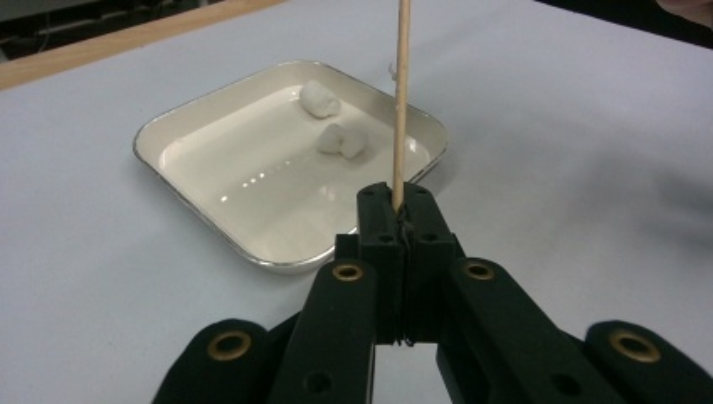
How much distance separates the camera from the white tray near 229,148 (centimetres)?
It's roughly 23.7 centimetres from the lens.
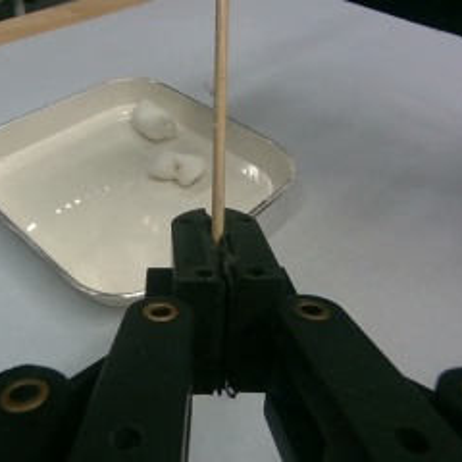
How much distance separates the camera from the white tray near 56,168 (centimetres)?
It's roughly 25.4 centimetres from the lens.
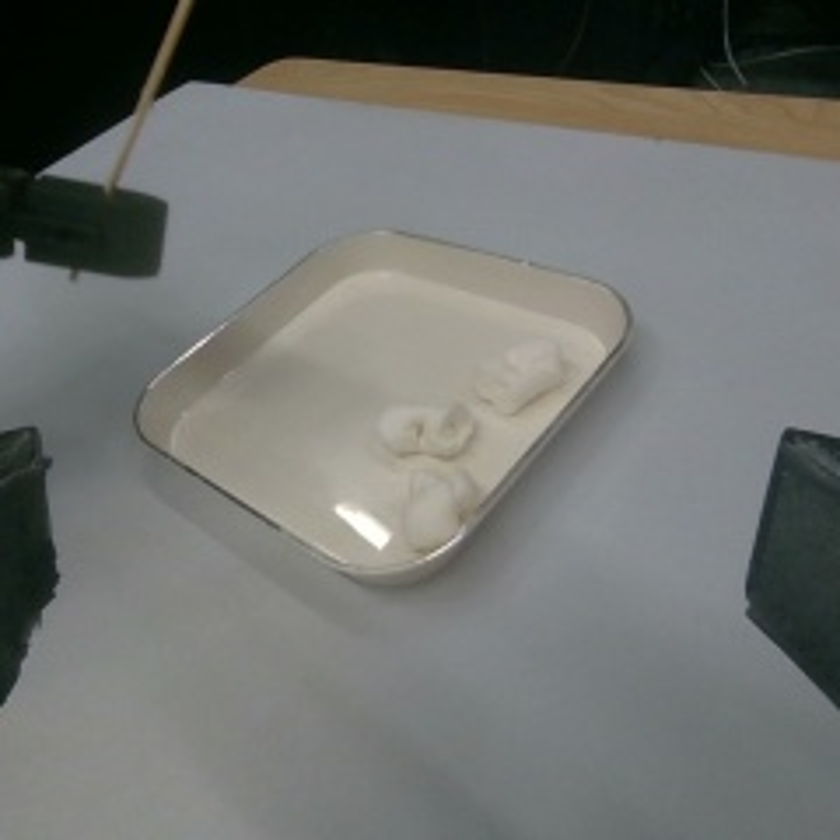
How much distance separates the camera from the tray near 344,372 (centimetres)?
It's roughly 31.0 centimetres from the lens.
